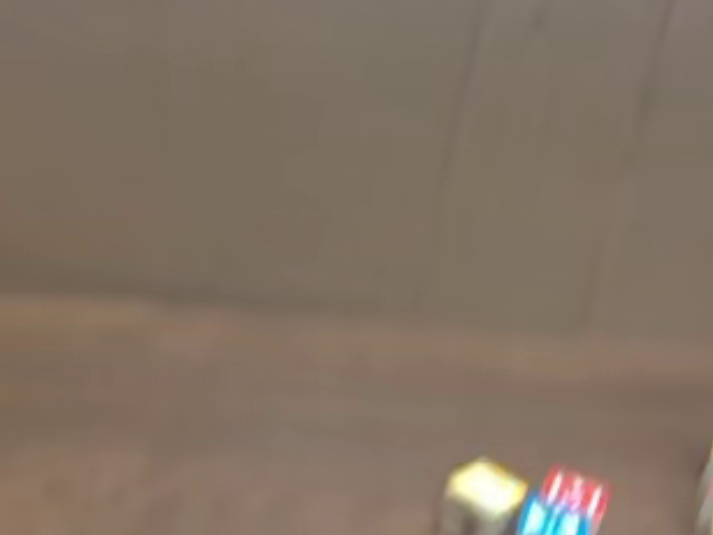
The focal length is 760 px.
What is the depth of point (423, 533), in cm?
38.9
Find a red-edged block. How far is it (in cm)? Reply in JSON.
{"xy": [579, 491], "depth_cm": 38.1}
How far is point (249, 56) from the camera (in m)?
0.549
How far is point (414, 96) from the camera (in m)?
0.564
